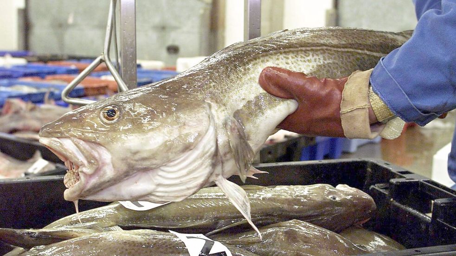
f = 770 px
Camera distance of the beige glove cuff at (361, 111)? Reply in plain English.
The z-distance from the camera to the beige glove cuff at (361, 111) is 1433 mm.
